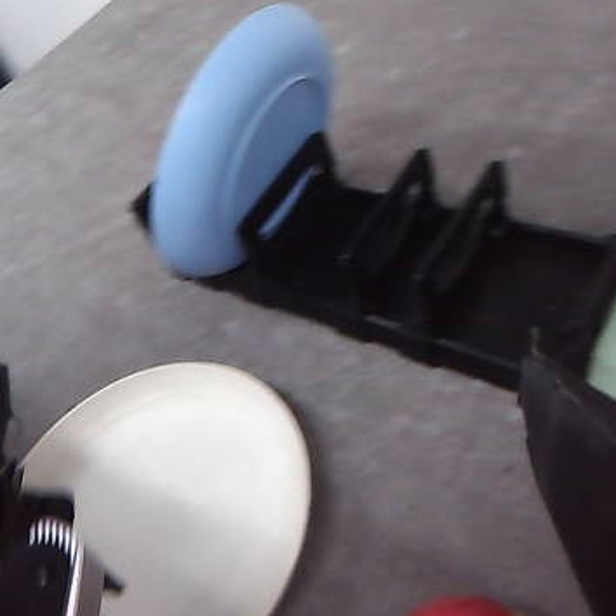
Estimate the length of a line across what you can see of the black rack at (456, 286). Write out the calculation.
Real size ≈ 22.9 cm
Edge pixels: (238, 232), (614, 293)
Size in the image = √((614 − 238)² + (293 − 232)²) = 381 px
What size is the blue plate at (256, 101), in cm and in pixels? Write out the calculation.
Real size ≈ 18.3 cm
Edge pixels: (161, 259), (311, 20)
Size in the image = √((311 − 161)² + (259 − 20)²) = 282 px
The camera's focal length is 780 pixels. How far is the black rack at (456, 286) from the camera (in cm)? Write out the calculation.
Distance from the camera = focal length × real size ÷ size in the image = 780 × 22.9 ÷ 381 = 46.9 cm
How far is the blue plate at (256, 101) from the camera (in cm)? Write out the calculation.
Distance from the camera = focal length × real size ÷ size in the image = 780 × 18.3 ÷ 282 = 50.6 cm
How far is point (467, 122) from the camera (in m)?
0.64
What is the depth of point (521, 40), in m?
0.69
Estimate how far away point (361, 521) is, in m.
0.43
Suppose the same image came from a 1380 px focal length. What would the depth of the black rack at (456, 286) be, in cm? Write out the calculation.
Distance from the camera = focal length × real size ÷ size in the image = 1380 × 22.9 ÷ 381 = 82.9 cm
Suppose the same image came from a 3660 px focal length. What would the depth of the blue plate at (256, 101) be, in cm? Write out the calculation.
Distance from the camera = focal length × real size ÷ size in the image = 3660 × 18.3 ÷ 282 = 237.5 cm
